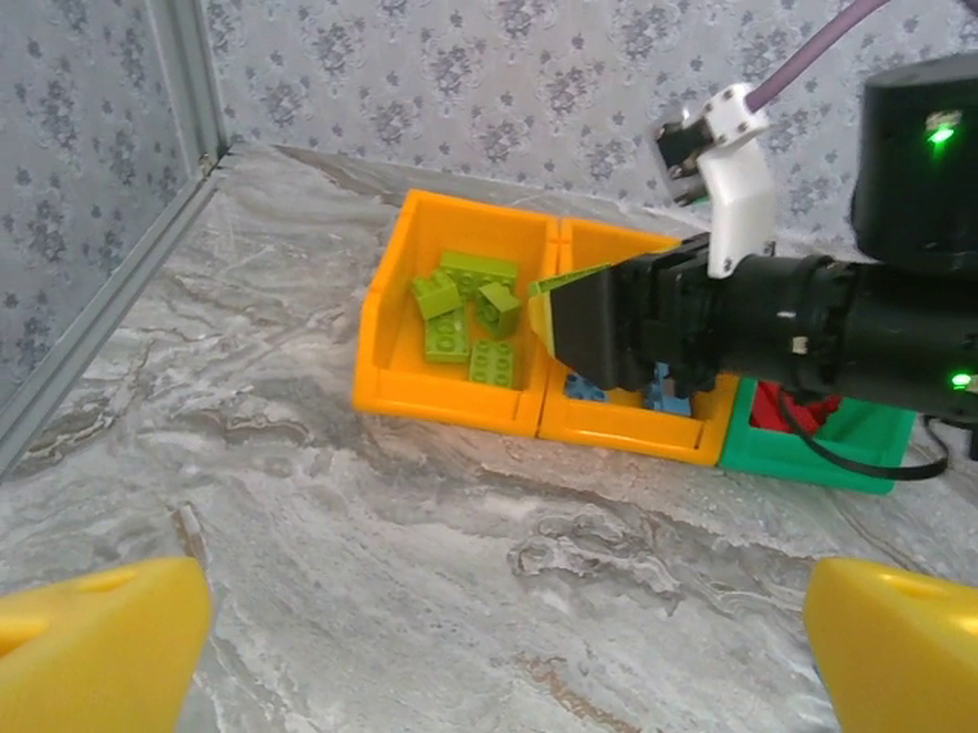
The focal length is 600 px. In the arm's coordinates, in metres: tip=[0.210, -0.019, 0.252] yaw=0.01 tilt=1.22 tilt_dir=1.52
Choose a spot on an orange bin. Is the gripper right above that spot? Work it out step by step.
Orange bin: pixel (445, 390)
Where the gripper would land: below the image
Gap right in the image ≈ -0.007 m
Gap up in the image ≈ 0.216 m
Image right, in the arm's axes = (cos(yaw), sin(yaw)) = (cos(0.01), sin(0.01)) = (1.000, 0.010)
Image up, in the arm's axes = (-sin(yaw), cos(yaw)) = (-0.010, 1.000)
Move = gap right × image right + gap up × image up = -0.007 × (1.000, 0.010) + 0.216 × (-0.010, 1.000) = (-0.009, 0.216) m
Goal = tip + move = (0.210, -0.019) + (-0.009, 0.216) = (0.201, 0.197) m
Length of the move = √((-0.009)² + 0.216²) = 0.216 m
Lined up (within 0.02 m)? 0.216 ≥ 0.02, so no
